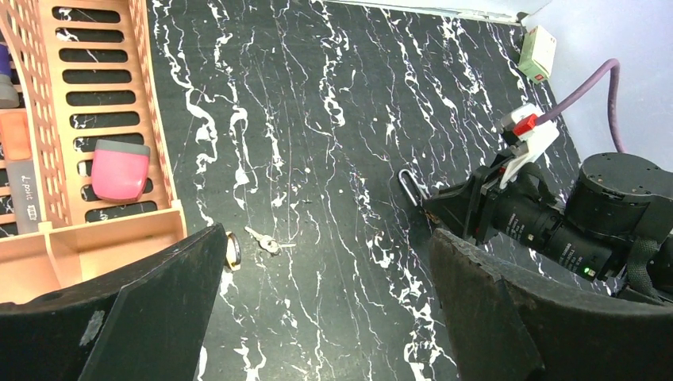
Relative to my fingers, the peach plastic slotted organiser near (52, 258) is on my left.
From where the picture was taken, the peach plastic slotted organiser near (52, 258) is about 8.7 in away.
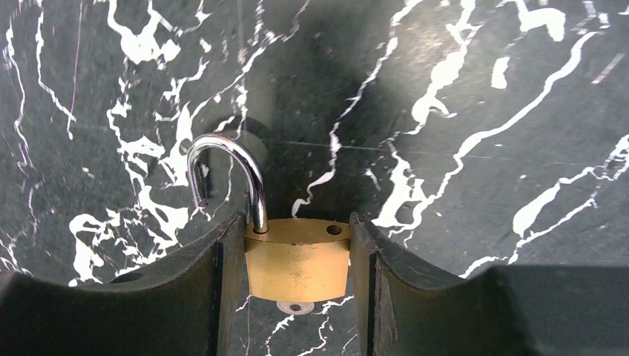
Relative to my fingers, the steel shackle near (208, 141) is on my left.
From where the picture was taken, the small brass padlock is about 5.4 in away.
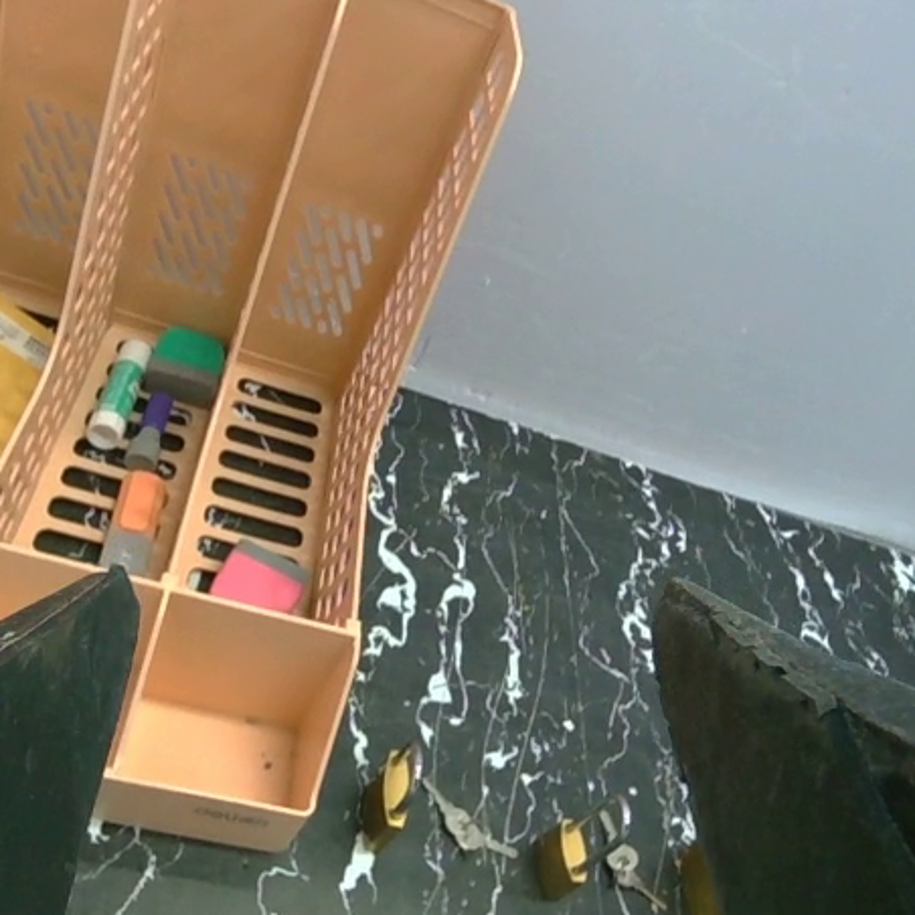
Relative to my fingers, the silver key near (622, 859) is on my right.
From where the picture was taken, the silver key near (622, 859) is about 17.5 in away.
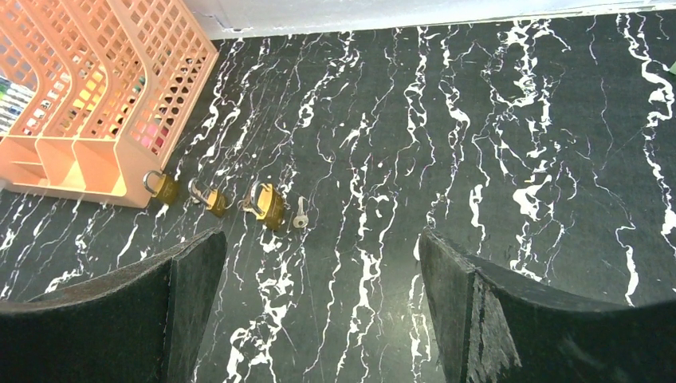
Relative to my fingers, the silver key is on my left.
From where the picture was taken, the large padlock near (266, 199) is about 16.6 in away.
